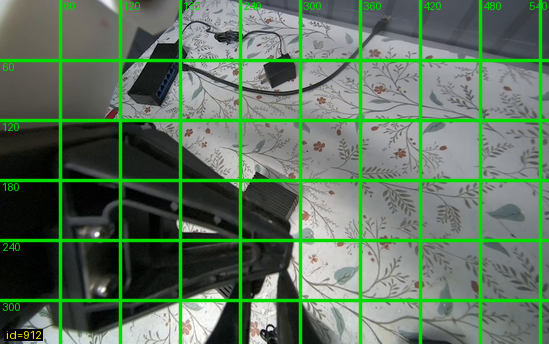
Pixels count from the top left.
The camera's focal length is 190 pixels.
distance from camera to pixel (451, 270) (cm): 20.6
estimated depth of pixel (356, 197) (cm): 25.4
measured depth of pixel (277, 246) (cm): 7.8
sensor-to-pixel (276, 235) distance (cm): 7.5
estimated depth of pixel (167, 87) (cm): 41.4
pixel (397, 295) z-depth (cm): 20.8
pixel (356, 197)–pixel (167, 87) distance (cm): 41.5
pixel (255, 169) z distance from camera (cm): 30.2
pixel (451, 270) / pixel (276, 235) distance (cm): 24.8
